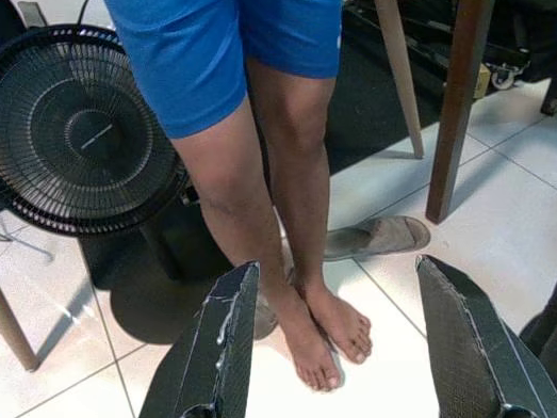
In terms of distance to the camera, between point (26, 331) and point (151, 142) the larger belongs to point (26, 331).
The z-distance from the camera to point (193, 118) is 50 cm.
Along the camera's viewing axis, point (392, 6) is 90 cm out.
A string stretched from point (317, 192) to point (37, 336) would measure 69 cm.
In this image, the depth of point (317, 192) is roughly 72 cm.
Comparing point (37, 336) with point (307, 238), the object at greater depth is point (37, 336).
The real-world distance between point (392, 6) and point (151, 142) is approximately 57 cm.
